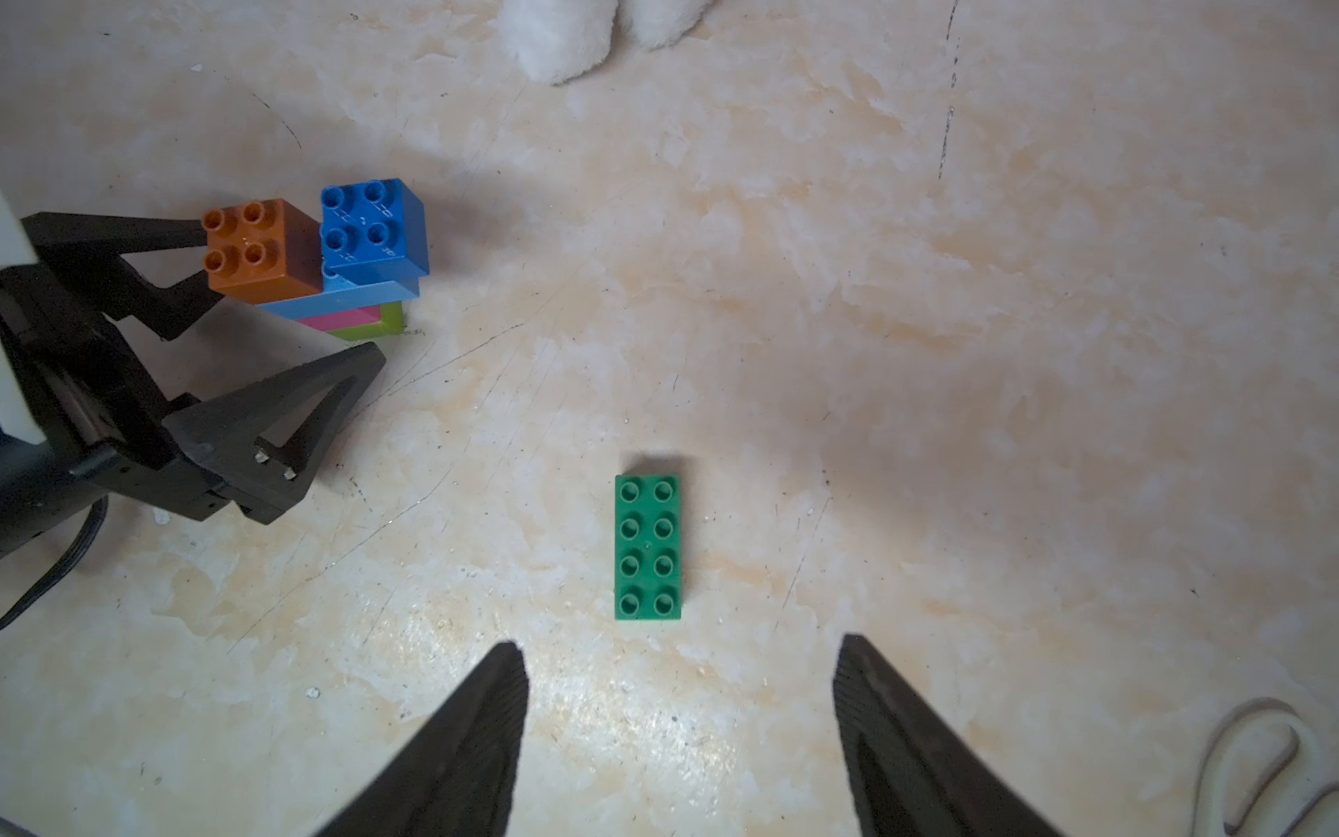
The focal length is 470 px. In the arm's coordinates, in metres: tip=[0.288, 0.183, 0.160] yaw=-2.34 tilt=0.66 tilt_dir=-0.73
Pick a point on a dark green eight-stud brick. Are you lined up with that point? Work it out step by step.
Dark green eight-stud brick: at (646, 548)
Where the gripper would land, going straight down: (681, 582)
Offset right in the image ≈ -0.017 m
Offset up in the image ≈ 0.015 m
Image right, in the arm's axes = (cos(yaw), sin(yaw)) = (cos(-2.34), sin(-2.34)) = (-0.696, -0.718)
Image up, in the arm's axes = (-sin(yaw), cos(yaw)) = (0.718, -0.696)
Move = offset right × image right + offset up × image up = -0.017 × (-0.696, -0.718) + 0.015 × (0.718, -0.696) = (0.023, 0.002) m
Goal = tip + move = (0.288, 0.183) + (0.023, 0.002) = (0.311, 0.185) m
Distance to move = √(0.023² + 0.002²) = 0.023 m
Lined up (within 0.02 m)? 0.023 ≥ 0.02, so no
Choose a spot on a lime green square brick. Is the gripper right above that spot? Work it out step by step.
Lime green square brick: at (387, 322)
Where the gripper would land, going straight down: (681, 582)
Offset right in the image ≈ -0.156 m
Offset up in the image ≈ 0.121 m
Image right, in the arm's axes = (cos(yaw), sin(yaw)) = (cos(-2.34), sin(-2.34)) = (-0.696, -0.718)
Image up, in the arm's axes = (-sin(yaw), cos(yaw)) = (0.718, -0.696)
Move = offset right × image right + offset up × image up = -0.156 × (-0.696, -0.718) + 0.121 × (0.718, -0.696) = (0.195, 0.028) m
Goal = tip + move = (0.288, 0.183) + (0.195, 0.028) = (0.483, 0.211) m
Distance to move = √(0.195² + 0.028²) = 0.197 m
Lined up (within 0.02 m)? 0.197 ≥ 0.02, so no
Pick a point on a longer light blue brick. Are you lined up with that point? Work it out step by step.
Longer light blue brick: at (340, 296)
Where the gripper would land, going straight down: (681, 582)
Offset right in the image ≈ -0.151 m
Offset up in the image ≈ 0.117 m
Image right, in the arm's axes = (cos(yaw), sin(yaw)) = (cos(-2.34), sin(-2.34)) = (-0.696, -0.718)
Image up, in the arm's axes = (-sin(yaw), cos(yaw)) = (0.718, -0.696)
Move = offset right × image right + offset up × image up = -0.151 × (-0.696, -0.718) + 0.117 × (0.718, -0.696) = (0.189, 0.027) m
Goal = tip + move = (0.288, 0.183) + (0.189, 0.027) = (0.477, 0.210) m
Distance to move = √(0.189² + 0.027²) = 0.191 m
Lined up (within 0.02 m)? 0.191 ≥ 0.02, so no
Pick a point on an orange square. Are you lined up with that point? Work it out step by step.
Orange square: at (251, 251)
Where the gripper would land, going straight down: (681, 582)
Offset right in the image ≈ -0.172 m
Offset up in the image ≈ 0.124 m
Image right, in the arm's axes = (cos(yaw), sin(yaw)) = (cos(-2.34), sin(-2.34)) = (-0.696, -0.718)
Image up, in the arm's axes = (-sin(yaw), cos(yaw)) = (0.718, -0.696)
Move = offset right × image right + offset up × image up = -0.172 × (-0.696, -0.718) + 0.124 × (0.718, -0.696) = (0.209, 0.037) m
Goal = tip + move = (0.288, 0.183) + (0.209, 0.037) = (0.497, 0.220) m
Distance to move = √(0.209² + 0.037²) = 0.212 m
Lined up (within 0.02 m)? 0.212 ≥ 0.02, so no
